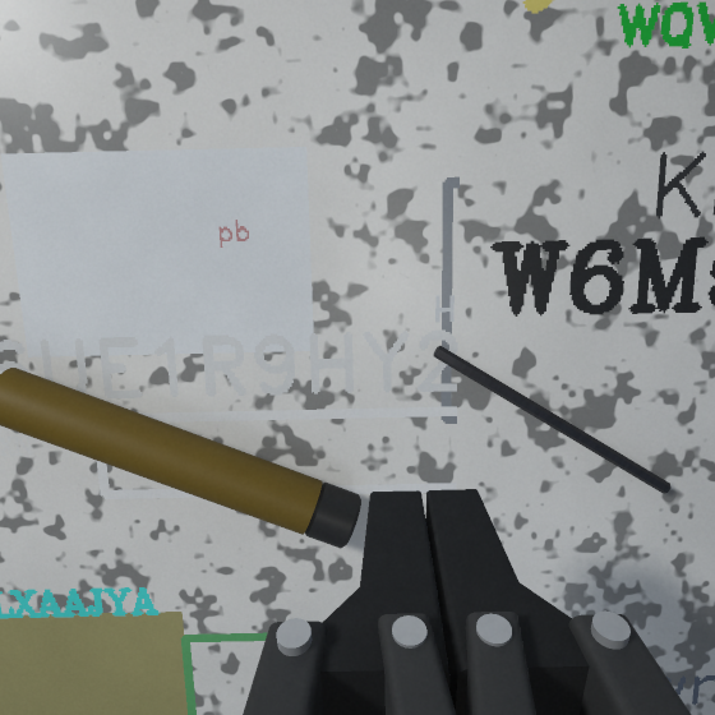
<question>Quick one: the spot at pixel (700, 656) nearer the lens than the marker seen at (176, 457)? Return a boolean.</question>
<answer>false</answer>
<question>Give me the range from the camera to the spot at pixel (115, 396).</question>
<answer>Measured from the camera, the spot at pixel (115, 396) is 16.0 cm away.</answer>
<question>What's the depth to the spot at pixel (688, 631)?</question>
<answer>The spot at pixel (688, 631) sits 17.5 cm from the camera.</answer>
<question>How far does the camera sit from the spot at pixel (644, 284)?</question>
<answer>The spot at pixel (644, 284) appears at a camera distance of 15.4 cm.</answer>
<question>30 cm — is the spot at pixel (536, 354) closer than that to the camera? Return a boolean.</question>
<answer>true</answer>
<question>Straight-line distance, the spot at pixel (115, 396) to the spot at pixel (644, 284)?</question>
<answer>Taking depth into account, the spot at pixel (115, 396) and the spot at pixel (644, 284) are 15.4 cm apart.</answer>
